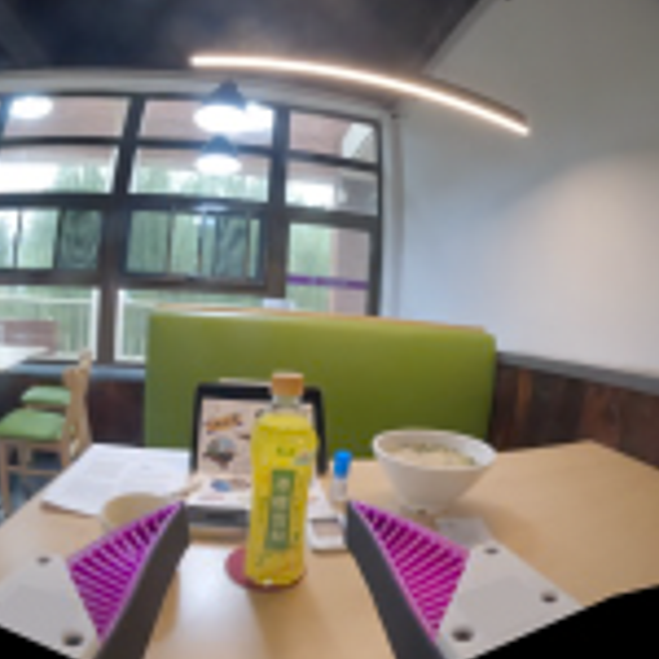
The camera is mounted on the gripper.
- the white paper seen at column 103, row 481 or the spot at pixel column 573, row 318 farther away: spot at pixel column 573, row 318
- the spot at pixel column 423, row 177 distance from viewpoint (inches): 107.2
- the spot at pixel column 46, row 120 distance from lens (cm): 227.7
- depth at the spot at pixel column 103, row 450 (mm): 661
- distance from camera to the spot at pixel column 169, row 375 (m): 1.230
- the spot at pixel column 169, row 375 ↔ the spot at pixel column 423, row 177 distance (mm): 2373
